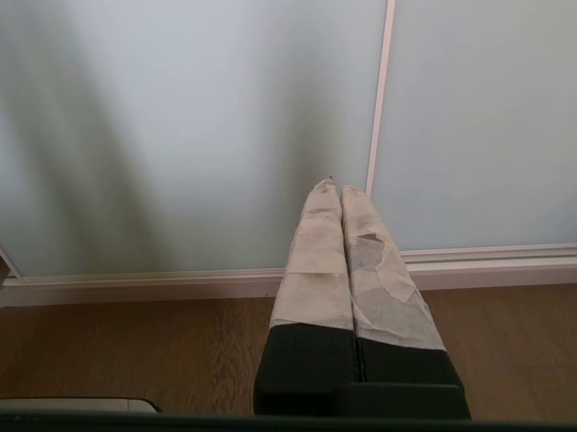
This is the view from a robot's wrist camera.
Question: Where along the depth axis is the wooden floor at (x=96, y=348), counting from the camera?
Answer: Approx. 85.9 centimeters

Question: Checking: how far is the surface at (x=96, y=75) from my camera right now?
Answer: Approx. 60.8 centimeters

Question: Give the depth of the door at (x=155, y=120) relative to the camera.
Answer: Approx. 65.7 centimeters

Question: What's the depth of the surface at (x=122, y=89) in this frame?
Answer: Approx. 62.3 centimeters

